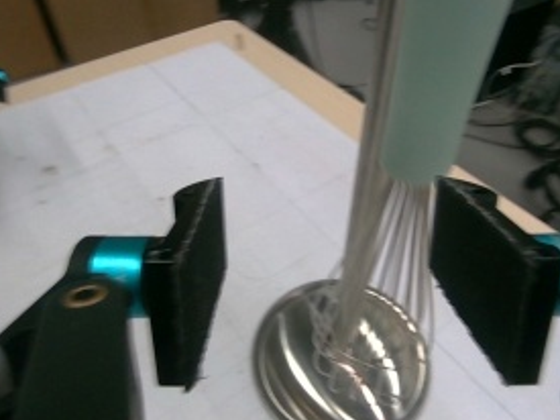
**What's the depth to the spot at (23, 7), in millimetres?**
1751 millimetres

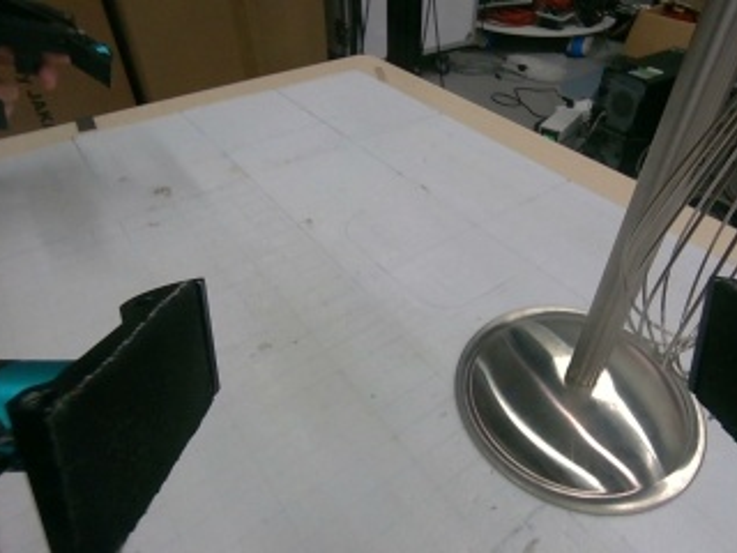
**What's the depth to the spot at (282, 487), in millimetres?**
266 millimetres

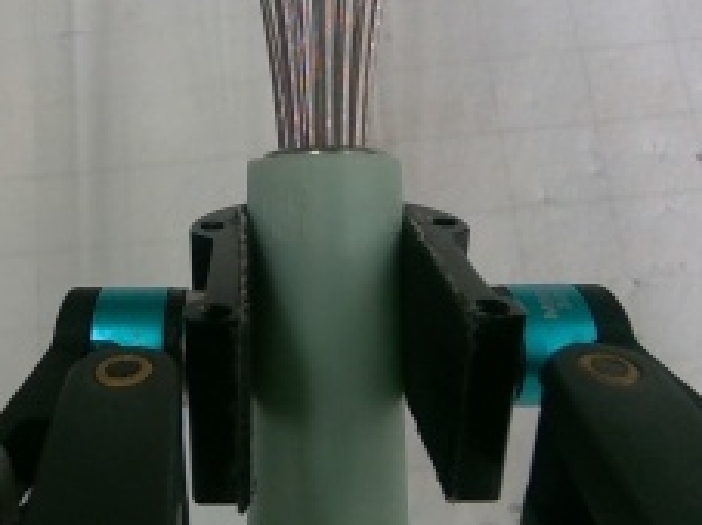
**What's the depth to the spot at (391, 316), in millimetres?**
93 millimetres

